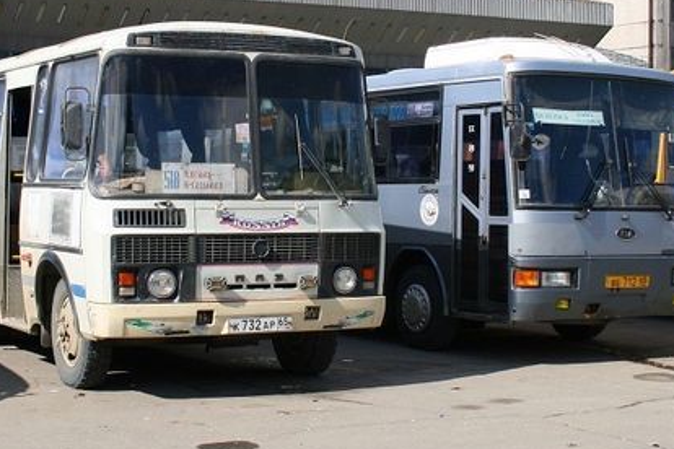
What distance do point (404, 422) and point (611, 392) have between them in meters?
2.37

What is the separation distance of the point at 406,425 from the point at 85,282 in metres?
2.78

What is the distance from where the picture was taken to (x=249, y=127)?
1188 cm

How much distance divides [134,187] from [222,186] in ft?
2.30

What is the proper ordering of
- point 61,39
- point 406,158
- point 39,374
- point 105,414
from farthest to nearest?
point 61,39 > point 406,158 > point 39,374 > point 105,414

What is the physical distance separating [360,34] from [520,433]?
49.1 metres

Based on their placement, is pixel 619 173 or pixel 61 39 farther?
pixel 61 39

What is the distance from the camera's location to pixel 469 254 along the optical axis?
14797 mm

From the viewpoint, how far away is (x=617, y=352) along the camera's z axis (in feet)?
51.3

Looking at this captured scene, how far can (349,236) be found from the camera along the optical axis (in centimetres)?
1214

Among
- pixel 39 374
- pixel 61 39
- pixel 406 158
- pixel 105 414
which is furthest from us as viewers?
pixel 61 39

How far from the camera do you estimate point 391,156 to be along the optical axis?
16.4m

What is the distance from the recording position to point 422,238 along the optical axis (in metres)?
15.5

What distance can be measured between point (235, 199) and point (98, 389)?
2156mm

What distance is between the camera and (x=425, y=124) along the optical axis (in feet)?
51.6

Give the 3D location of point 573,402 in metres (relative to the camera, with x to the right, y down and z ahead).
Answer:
(1.93, 1.45, 12.01)

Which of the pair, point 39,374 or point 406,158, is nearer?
point 39,374

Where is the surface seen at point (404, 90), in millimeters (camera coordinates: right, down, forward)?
(747, -1486, 16288)

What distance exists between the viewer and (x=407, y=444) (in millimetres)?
10065

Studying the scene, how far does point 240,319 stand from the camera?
1168cm

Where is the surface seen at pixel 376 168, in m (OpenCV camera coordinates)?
(0.36, -0.50, 13.26)

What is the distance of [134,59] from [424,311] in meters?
5.22
